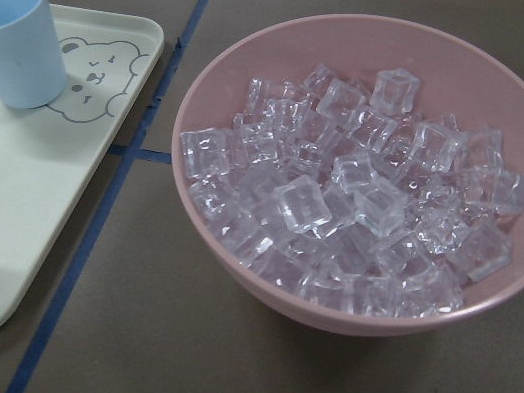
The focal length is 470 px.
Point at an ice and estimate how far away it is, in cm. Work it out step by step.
Location: (396, 86)
Edges: (389, 114), (401, 68)
Span in pixels = sqrt((401 - 389)^2 + (114 - 68)^2) = 48 px
Actual span ≈ 3.1 cm
Distance = focal length * actual span / span in pixels = 470 * 3.1 / 48 = 30.4 cm
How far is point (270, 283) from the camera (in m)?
0.211
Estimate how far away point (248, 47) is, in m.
0.285
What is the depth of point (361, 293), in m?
0.211
